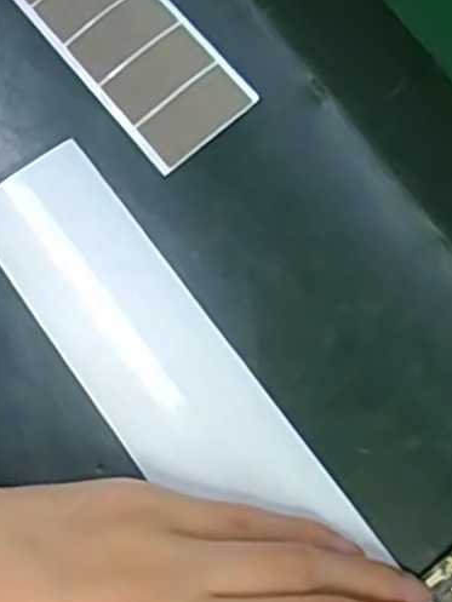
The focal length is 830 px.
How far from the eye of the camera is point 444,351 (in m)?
0.291

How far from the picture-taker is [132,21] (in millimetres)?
306

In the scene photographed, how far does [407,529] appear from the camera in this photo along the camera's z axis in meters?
0.284

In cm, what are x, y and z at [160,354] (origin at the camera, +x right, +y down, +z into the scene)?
(-2.3, 1.8, 29.0)

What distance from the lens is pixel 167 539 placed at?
0.822ft

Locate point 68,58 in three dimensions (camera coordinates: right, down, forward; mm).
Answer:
(-60, -93, 305)

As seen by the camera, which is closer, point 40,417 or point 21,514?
point 21,514

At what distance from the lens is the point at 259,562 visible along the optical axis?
24.9cm

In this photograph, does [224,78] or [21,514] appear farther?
[224,78]

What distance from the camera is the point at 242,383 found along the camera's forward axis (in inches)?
11.49

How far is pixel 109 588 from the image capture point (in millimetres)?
239

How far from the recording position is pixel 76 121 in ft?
0.991

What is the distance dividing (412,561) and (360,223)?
0.364 feet

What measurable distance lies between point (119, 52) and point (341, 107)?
8.6 cm

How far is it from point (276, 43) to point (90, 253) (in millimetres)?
106

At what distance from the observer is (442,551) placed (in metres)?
0.283

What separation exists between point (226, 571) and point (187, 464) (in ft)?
0.144

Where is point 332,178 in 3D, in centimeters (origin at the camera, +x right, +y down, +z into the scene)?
(3.9, -4.5, 30.1)

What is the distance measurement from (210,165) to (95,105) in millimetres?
49

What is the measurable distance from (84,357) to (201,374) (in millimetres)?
41
